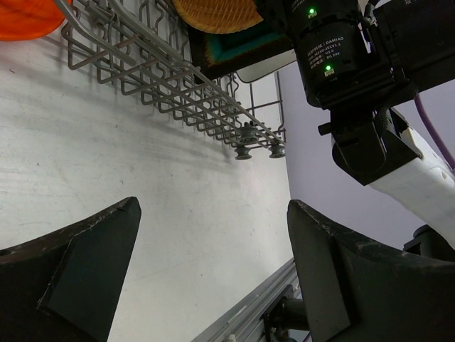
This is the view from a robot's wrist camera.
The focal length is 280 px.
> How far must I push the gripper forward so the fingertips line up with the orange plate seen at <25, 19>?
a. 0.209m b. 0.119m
b
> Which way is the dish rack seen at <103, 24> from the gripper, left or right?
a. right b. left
b
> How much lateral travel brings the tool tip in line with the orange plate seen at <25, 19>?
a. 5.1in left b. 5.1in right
a
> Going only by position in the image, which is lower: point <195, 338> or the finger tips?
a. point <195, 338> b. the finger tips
a
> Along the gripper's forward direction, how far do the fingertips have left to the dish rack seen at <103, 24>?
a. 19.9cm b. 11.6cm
a
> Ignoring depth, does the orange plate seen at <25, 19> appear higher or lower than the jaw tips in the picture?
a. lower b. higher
b
